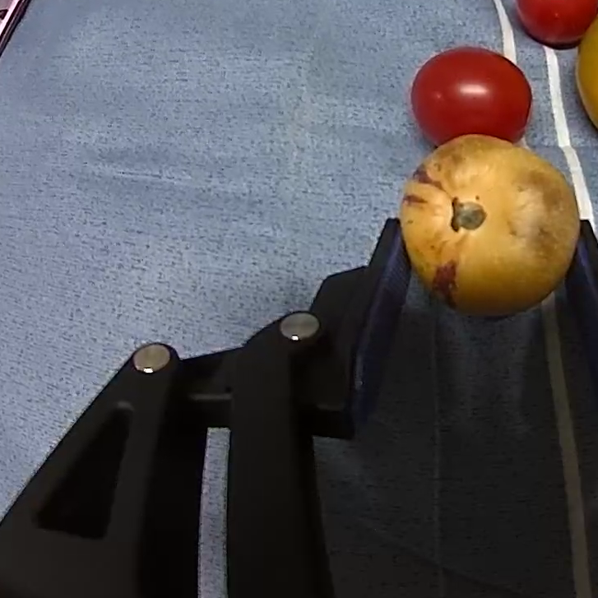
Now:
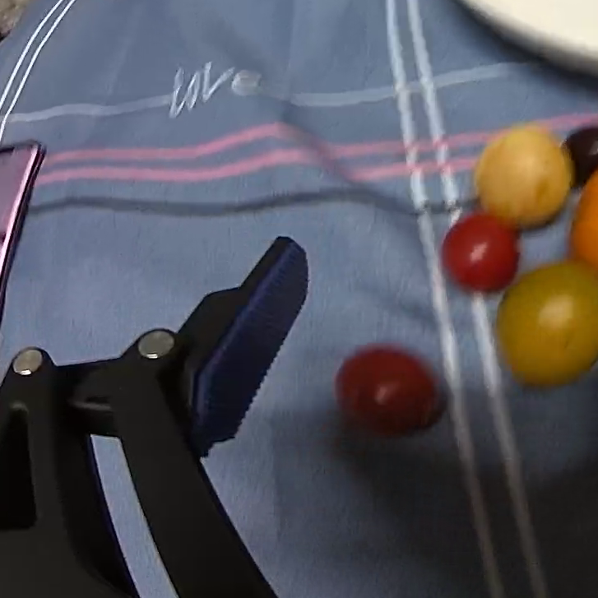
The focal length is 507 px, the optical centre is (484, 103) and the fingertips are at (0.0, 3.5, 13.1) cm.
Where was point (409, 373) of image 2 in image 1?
[501, 75]
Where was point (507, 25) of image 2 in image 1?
out of view
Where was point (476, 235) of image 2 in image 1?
out of view
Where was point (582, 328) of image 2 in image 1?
out of view
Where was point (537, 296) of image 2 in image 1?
out of view
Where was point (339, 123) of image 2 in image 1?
out of view
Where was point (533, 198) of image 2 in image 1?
out of view
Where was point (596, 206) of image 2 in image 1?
out of view
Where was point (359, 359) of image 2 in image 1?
[441, 60]
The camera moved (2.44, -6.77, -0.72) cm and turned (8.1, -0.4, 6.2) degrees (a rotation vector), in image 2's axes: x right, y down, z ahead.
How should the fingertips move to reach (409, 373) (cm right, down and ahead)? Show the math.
In image 1: (501, 75)
Lens distortion: too large to triangulate
Depth by eye ≈ 13.6 cm
Right of the camera ≈ -2.3 cm
Down from the camera ≈ 8.1 cm
From the fingertips = (right, down, depth) - fingertips = (-2.3, 8.1, 13.6) - (0.0, 3.5, 13.1) = (-2.3, 4.6, 0.5) cm
Would closing now pinch that exact spot? no
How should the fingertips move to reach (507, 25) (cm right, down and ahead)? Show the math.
In image 1: out of view, so can't triangulate
Depth by eye ≈ 23.5 cm
Right of the camera = (x - centre x) * depth / focal length = (507 - 484) * 23.5 / 507 = 1.1 cm
Down from the camera = (y - centre y) * depth / focal length = (25 - 103) * 23.5 / 507 = -3.6 cm
From the fingertips = (right, down, depth) - fingertips = (1.1, -3.6, 23.5) - (0.0, 3.5, 13.1) = (1.1, -7.1, 10.4) cm
Would closing now pinch that exact spot? no
